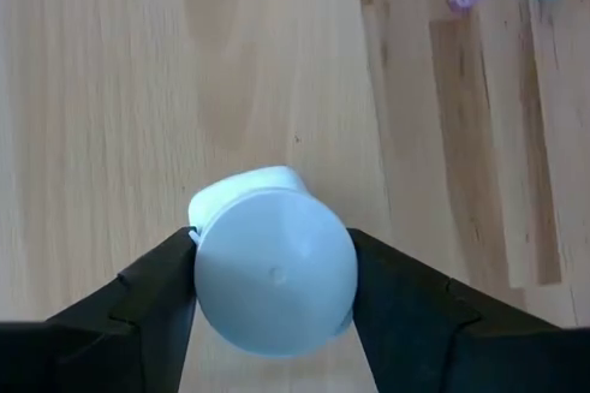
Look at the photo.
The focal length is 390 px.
Measured sideways from the fingers, the position of the white medicine bottle seen at (272, 268) is 0.3 cm left.
